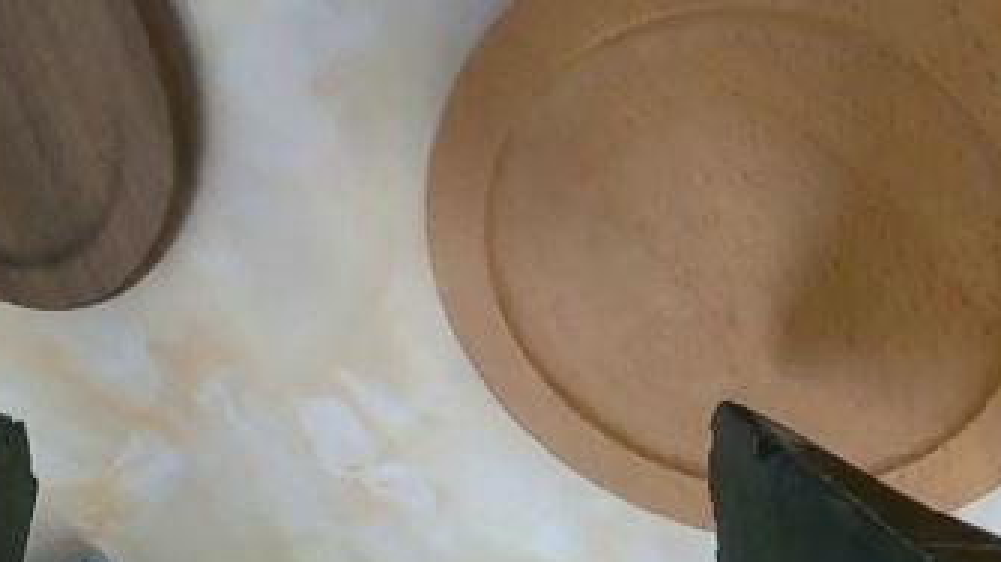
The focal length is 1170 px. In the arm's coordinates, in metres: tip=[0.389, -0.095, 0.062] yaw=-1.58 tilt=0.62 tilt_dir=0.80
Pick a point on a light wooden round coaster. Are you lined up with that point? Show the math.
Light wooden round coaster: at (769, 159)
Spot straight below the gripper: (475, 320)
Offset right in the image ≈ 0.039 m
Offset up in the image ≈ 0.032 m
Image right, in the arm's axes = (cos(yaw), sin(yaw)) = (cos(-1.58), sin(-1.58)) = (-0.009, -1.000)
Image up, in the arm's axes = (-sin(yaw), cos(yaw)) = (1.000, -0.009)
Move = offset right × image right + offset up × image up = 0.039 × (-0.009, -1.000) + 0.032 × (1.000, -0.009) = (0.032, -0.039) m
Goal = tip + move = (0.389, -0.095) + (0.032, -0.039) = (0.421, -0.134) m
Length of the move = √(0.032² + (-0.039)²) = 0.050 m
Lined up (within 0.02 m)? 0.050 ≥ 0.02, so no
